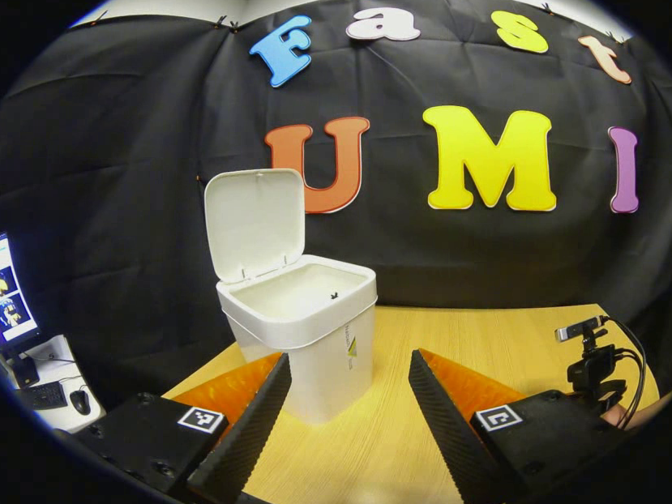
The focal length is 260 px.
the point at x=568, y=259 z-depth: 19 inches
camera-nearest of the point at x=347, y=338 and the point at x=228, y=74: The point at x=347, y=338
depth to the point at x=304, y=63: 23 inches
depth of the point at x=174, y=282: 28 inches
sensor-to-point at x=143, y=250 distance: 25 inches
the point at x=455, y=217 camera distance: 22 inches
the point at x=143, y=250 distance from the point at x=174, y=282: 6 inches
